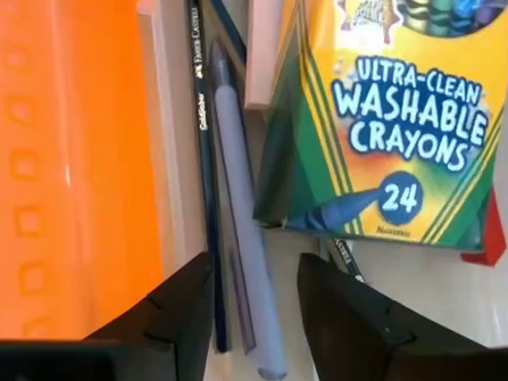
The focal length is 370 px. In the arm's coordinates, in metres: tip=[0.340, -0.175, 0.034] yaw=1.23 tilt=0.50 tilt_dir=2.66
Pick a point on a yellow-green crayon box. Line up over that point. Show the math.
Yellow-green crayon box: pixel (390, 113)
Spot straight below the gripper: (251, 271)
Gap right in the picture ≈ 0.031 m
Gap up in the picture ≈ 0.041 m
Picture right, in the arm's axes = (cos(yaw), sin(yaw)) = (cos(1.23), sin(1.23)) = (0.334, 0.942)
Picture up, in the arm's axes = (-sin(yaw), cos(yaw)) = (-0.942, 0.334)
Move = gap right × picture right + gap up × picture up = 0.031 × (0.334, 0.942) + 0.041 × (-0.942, 0.334) = (-0.028, 0.043) m
Target = tip + move = (0.340, -0.175) + (-0.028, 0.043) = (0.312, -0.132) m
Length of the move = √((-0.028)² + 0.043²) = 0.051 m
Lined up already (within 0.02 m)? 0.051 ≥ 0.02, so no
